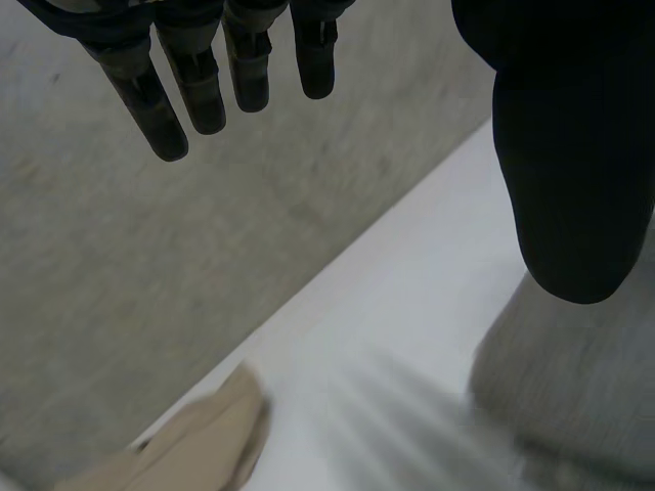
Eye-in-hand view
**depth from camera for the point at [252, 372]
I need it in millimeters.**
414 mm

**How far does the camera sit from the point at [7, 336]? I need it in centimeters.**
57.5 cm

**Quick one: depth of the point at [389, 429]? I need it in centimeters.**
30.4 cm

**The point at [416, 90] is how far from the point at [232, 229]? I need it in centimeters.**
44.3 cm

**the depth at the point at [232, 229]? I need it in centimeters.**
67.5 cm

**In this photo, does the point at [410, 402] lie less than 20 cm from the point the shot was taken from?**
No

